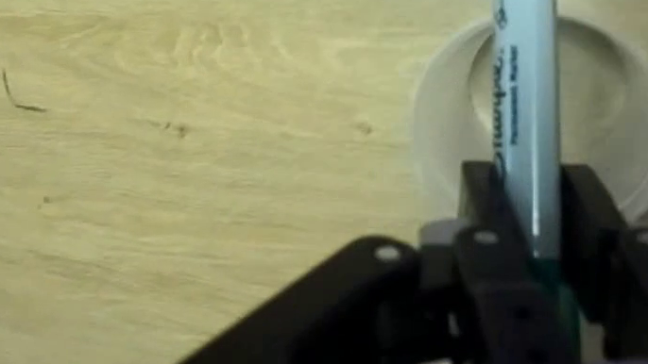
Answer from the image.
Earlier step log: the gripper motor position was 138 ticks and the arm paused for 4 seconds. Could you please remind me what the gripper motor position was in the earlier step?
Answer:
It was 138 ticks.
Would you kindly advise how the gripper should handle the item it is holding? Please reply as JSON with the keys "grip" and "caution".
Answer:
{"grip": "Hold it firmly but gently around the barrel", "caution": "Avoid squeezing too hard or letting it slip or twist"}
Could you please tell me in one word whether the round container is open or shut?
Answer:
Open
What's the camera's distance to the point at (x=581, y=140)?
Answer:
360 millimeters
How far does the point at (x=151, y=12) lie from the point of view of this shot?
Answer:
422 millimeters
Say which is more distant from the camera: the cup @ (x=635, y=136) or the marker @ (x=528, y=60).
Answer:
The cup
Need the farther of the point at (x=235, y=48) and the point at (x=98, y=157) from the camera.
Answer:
The point at (x=98, y=157)
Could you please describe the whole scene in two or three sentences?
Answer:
A black gripper is holding a marker with a pale barrel and dark lettering. Behind it, a round, whitish translucent container sits on a light wood-grain surface. The left side of the surface is mostly clear, apart from a small dark mark.
